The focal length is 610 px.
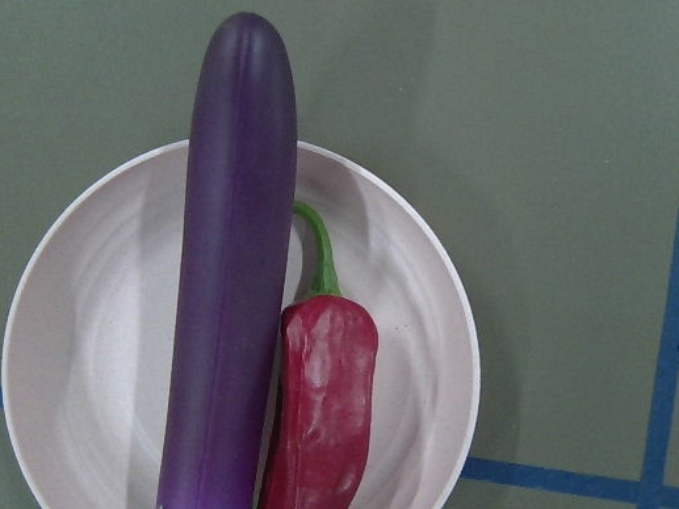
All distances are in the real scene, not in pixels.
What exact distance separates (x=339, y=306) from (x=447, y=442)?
0.074 metres

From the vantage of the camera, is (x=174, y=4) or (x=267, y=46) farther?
(x=174, y=4)

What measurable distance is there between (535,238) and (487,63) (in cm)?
8.3

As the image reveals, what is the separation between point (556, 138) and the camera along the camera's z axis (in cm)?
27.5

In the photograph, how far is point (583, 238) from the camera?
0.271 m

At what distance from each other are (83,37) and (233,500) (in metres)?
0.224

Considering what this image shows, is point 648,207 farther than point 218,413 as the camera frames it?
Yes

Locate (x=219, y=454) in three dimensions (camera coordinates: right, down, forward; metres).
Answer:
(-0.045, 0.075, 0.228)

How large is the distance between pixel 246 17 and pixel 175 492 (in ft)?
0.572

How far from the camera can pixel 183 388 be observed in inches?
9.03

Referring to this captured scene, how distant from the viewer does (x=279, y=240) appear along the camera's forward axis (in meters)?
0.231

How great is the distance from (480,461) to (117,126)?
0.229 meters

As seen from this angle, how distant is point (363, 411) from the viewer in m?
0.236

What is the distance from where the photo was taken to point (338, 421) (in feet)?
0.760

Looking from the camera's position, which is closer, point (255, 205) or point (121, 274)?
point (255, 205)

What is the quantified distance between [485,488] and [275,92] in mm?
193

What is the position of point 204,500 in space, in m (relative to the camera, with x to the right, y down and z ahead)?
(-0.050, 0.091, 0.226)

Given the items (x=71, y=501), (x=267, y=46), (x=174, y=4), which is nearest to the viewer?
(x=267, y=46)

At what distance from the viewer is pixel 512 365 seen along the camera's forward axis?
27.2cm

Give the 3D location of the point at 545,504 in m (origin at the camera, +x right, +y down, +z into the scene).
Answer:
(0.093, 0.113, 0.267)

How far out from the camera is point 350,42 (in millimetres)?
286

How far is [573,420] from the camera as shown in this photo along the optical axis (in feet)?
0.878

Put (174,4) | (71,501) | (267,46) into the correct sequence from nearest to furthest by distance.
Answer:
(267,46) < (71,501) < (174,4)
